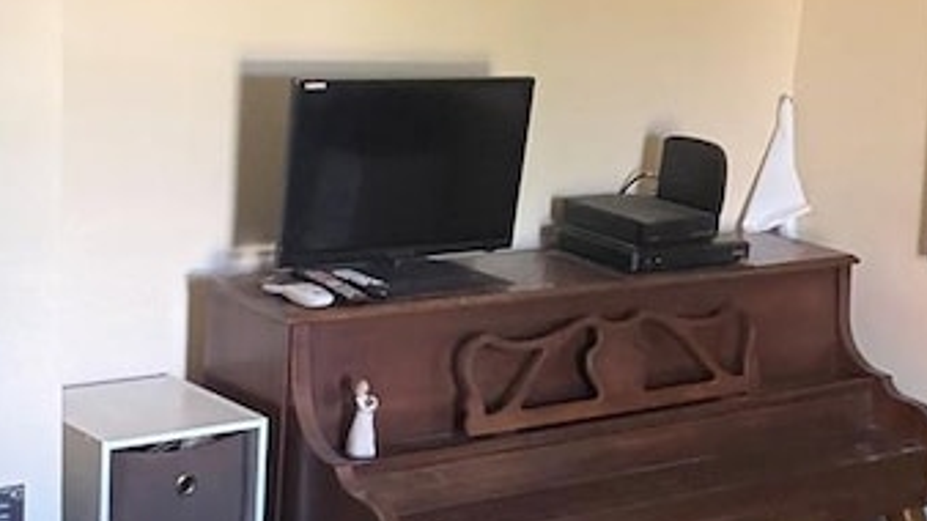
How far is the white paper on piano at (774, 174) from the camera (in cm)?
400.4
